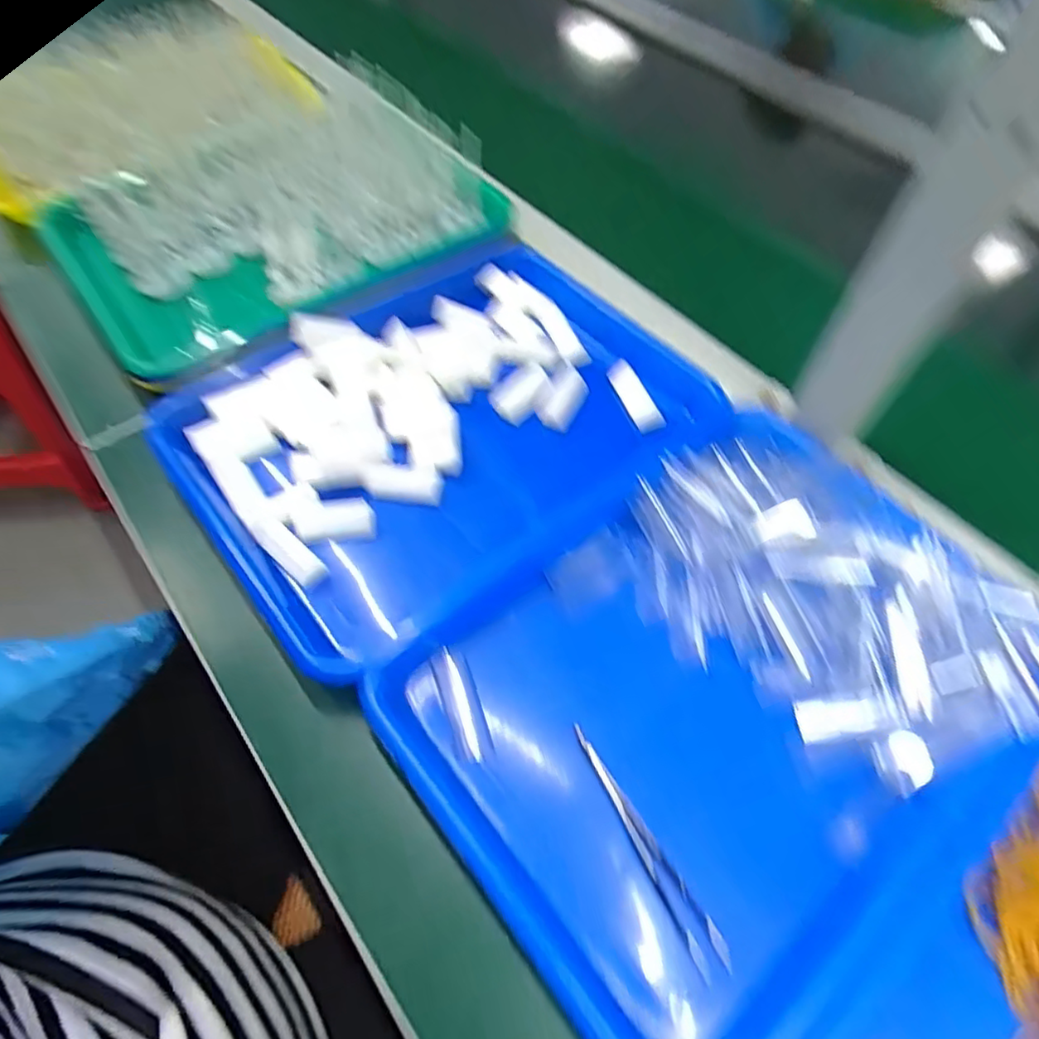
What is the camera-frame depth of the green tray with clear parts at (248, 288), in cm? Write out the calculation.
Edge pixels: (86, 307), (444, 149)
Actual span across the line of sight ≈ 33.5 cm
Apparent span = √((444 - 86)² + (307 - 149)²) = 391 px
Focal length ≈ 630 px
Depth = focal length × actual span / apparent span = 630 × 33.5 / 391 = 54.0 cm
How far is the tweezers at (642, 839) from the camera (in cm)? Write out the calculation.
Edge pixels: (574, 724), (708, 979)
Actual span across the line of sight ≈ 14.0 cm
Apparent span = √((708 - 574)² + (979 - 724)²) = 288 px
Depth = focal length × actual span / apparent span = 630 × 14.0 / 288 = 30.6 cm
